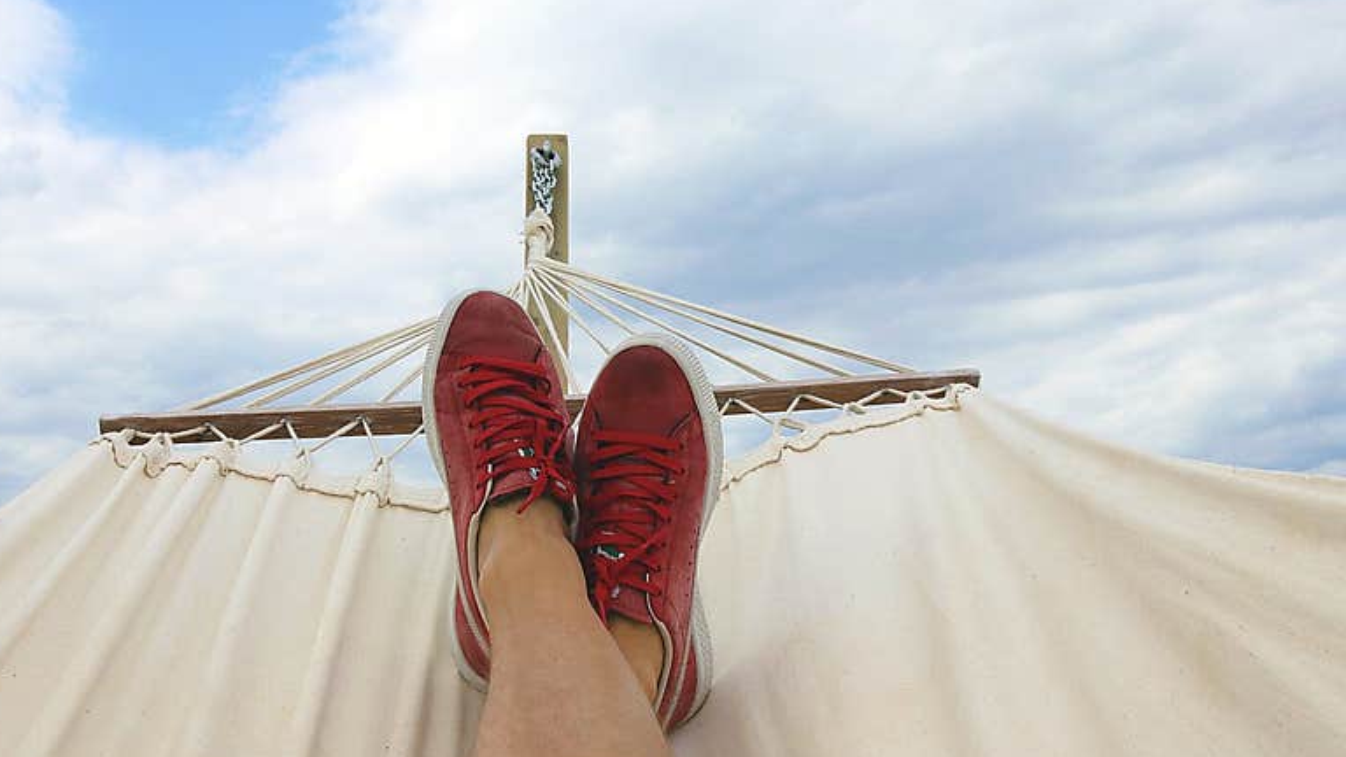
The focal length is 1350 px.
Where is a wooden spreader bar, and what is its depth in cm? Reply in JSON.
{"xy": [409, 410], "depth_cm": 159.7}
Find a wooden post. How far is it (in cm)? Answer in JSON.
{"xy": [556, 218], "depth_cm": 257.5}
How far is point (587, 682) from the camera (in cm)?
82.4
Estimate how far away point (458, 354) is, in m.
1.16
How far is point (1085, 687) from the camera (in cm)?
90.2
